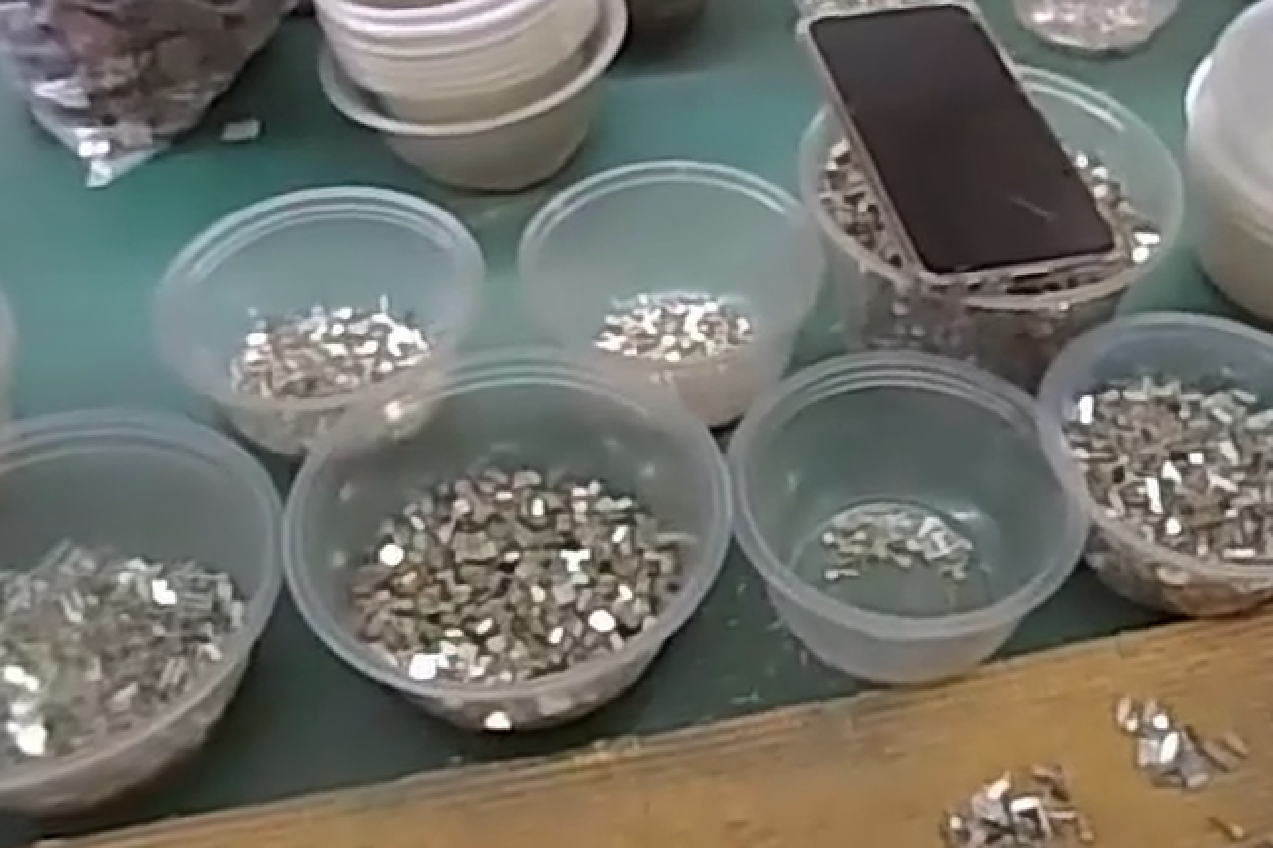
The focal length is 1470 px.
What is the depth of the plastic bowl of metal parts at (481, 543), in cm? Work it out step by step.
Edge pixels: (284, 540), (732, 540)
True size ≈ 15.0 cm
Size in the image = 732 - 284 = 448 px
Depth = focal length * true size / size in the image = 1470 * 15.0 / 448 = 49.2 cm
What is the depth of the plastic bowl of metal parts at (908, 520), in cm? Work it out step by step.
Edge pixels: (732, 522), (1088, 522)
True size ≈ 11.9 cm
Size in the image = 1088 - 732 = 356 px
Depth = focal length * true size / size in the image = 1470 * 11.9 / 356 = 49.1 cm
